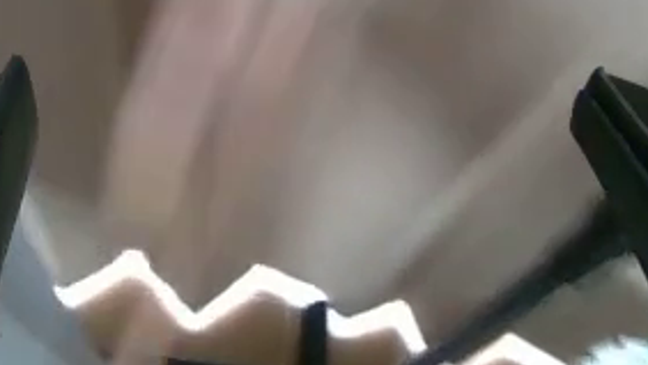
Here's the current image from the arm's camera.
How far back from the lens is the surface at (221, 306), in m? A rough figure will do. 1.07 m
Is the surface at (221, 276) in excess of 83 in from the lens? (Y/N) N
